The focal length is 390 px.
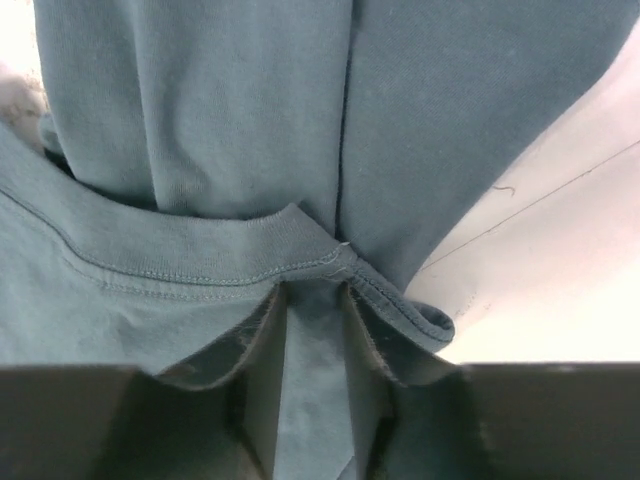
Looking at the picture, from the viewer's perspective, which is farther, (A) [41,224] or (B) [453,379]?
(A) [41,224]

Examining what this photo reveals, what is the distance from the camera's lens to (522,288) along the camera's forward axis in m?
0.151

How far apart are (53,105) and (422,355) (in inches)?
5.65

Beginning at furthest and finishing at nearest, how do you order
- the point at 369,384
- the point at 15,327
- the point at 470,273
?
the point at 15,327 → the point at 470,273 → the point at 369,384

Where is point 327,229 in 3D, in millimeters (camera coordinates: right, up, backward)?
(3, 4, -137)

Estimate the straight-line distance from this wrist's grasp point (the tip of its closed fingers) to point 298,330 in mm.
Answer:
15

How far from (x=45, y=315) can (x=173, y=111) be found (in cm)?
10.9

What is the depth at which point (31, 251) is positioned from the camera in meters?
0.164

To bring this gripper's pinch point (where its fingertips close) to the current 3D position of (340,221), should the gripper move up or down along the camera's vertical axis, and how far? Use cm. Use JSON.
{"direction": "up", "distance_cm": 2.7}

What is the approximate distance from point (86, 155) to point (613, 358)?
217mm

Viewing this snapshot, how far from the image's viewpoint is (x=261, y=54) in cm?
12.2

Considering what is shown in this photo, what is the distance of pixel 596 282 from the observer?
0.145 m

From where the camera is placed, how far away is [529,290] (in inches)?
5.95

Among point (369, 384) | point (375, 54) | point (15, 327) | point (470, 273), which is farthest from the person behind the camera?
point (15, 327)

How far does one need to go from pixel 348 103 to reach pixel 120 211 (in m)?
0.093

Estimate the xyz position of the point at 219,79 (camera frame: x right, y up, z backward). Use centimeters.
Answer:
(-3.2, 5.3, -12.8)

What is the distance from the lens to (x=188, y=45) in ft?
0.412

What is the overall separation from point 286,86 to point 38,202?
4.39 inches

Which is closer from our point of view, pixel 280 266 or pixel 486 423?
pixel 486 423

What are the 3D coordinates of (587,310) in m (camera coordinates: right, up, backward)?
(0.104, -0.027, -0.149)

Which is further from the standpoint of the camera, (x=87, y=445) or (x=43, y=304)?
(x=43, y=304)

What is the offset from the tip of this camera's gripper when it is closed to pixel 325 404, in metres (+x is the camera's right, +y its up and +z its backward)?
(0.005, -0.048, -0.015)

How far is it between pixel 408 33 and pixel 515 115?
0.128 ft

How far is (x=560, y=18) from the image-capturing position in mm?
102

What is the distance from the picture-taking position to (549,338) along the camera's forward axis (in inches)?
6.13

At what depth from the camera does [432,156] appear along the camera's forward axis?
0.121 m

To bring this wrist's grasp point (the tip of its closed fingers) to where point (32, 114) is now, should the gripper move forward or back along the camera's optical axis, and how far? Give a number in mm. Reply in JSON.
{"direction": "forward", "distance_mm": 23}
